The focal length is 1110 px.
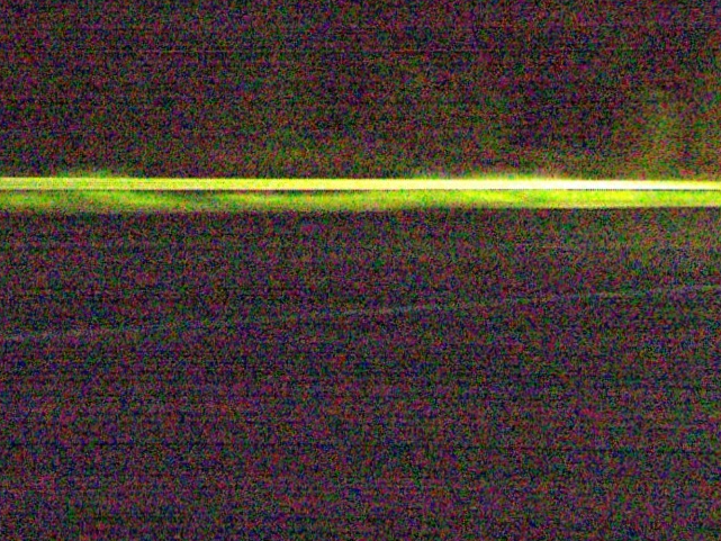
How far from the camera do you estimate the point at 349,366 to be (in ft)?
26.3

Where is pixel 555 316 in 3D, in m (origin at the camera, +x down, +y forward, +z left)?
(0.39, 10.76, -1.72)

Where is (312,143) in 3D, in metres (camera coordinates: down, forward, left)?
(-5.25, 48.00, 2.12)

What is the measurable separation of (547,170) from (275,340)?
139 feet

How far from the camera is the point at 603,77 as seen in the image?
67.9m

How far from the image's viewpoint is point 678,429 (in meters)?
6.71

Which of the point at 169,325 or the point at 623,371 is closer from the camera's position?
the point at 623,371

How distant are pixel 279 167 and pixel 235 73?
5.12 meters

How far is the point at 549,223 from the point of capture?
14.5 m

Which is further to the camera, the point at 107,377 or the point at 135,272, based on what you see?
the point at 135,272

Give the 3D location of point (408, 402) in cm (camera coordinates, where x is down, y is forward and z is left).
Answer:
(76, 701, -26)

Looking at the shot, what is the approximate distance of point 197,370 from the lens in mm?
7588

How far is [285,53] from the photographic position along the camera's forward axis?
3701 cm

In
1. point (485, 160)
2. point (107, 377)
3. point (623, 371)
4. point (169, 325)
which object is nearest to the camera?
point (107, 377)

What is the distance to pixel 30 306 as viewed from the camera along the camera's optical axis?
9795 millimetres

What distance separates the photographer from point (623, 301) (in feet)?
39.7

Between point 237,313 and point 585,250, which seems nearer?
point 237,313

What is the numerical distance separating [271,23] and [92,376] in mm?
31288

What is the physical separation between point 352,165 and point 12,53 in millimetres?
16223

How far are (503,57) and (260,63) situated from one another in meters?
32.9

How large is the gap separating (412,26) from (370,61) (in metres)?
7.44

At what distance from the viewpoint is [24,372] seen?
23.3 ft

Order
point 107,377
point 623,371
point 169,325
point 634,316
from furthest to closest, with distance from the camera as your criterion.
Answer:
1. point 634,316
2. point 169,325
3. point 623,371
4. point 107,377
